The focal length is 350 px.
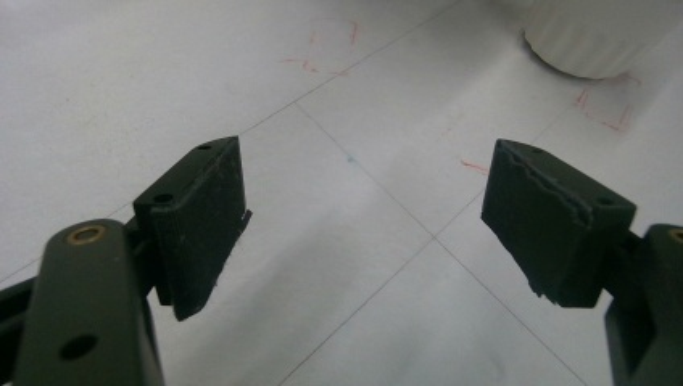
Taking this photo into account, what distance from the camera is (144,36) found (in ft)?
0.608

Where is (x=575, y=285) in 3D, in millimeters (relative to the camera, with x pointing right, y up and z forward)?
(52, -21, 76)

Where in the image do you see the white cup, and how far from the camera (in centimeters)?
(600, 36), 16.2 centimeters

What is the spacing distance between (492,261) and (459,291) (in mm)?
19

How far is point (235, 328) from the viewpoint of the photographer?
0.121 metres

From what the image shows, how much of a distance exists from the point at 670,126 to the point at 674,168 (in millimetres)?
27

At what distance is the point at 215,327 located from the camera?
0.121 metres

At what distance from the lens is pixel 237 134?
0.160m

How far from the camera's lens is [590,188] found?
7.6 centimetres

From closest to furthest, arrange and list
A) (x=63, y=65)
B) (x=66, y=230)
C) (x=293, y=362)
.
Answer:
(x=66, y=230) → (x=293, y=362) → (x=63, y=65)

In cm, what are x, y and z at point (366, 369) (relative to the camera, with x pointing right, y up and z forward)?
(0.9, -6.0, 11.8)

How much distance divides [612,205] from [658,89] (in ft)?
0.577

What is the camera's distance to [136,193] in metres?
0.142

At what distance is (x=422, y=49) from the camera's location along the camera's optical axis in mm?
193

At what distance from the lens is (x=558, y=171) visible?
8.3cm

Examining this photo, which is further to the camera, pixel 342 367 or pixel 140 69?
pixel 140 69

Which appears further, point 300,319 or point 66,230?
point 300,319

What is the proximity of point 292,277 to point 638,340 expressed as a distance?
0.099 m
